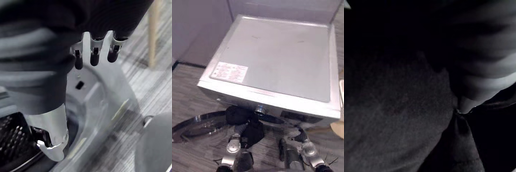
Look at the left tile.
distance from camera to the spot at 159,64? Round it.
56 centimeters.
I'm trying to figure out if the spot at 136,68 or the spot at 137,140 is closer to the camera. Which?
The spot at 137,140.
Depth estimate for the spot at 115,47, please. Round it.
14 centimeters.
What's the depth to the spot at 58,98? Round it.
7 centimeters.
